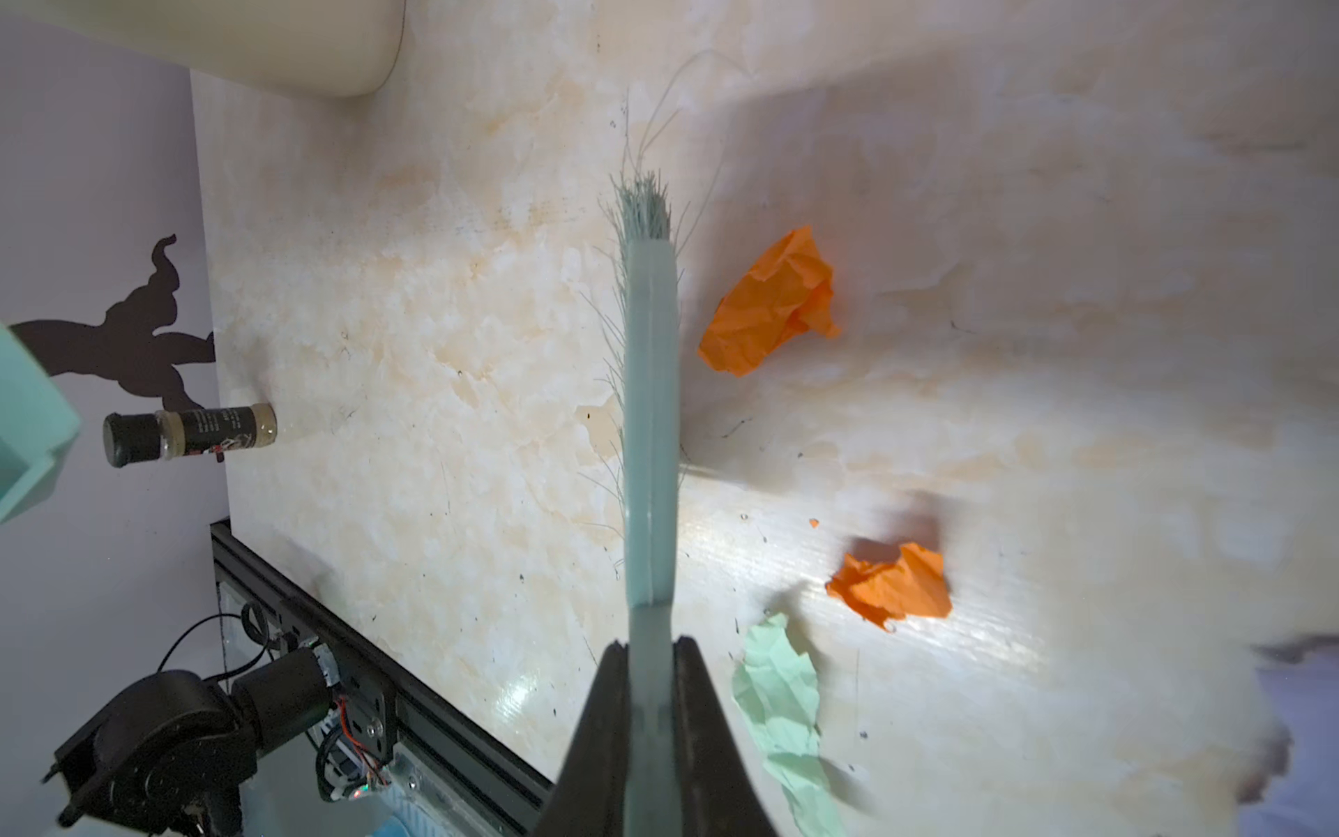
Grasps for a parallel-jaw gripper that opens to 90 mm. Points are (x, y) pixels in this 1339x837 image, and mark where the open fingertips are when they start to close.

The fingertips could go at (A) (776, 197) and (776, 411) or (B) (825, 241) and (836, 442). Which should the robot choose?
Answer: A

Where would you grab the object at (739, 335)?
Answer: [[739, 248], [798, 384]]

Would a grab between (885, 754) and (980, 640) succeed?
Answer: No

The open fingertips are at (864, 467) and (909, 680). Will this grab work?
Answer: Yes

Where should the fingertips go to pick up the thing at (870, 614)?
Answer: [[867, 504], [893, 642]]

